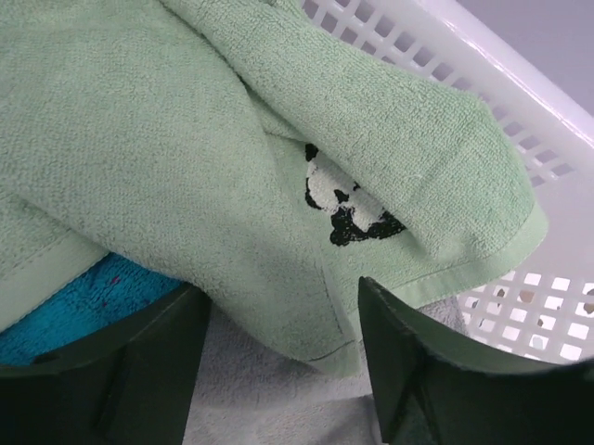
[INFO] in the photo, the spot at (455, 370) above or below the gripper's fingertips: Below.
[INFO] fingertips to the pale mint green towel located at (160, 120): 80 millimetres.
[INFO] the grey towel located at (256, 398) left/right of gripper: Left.
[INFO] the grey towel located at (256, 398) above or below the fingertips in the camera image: Below.
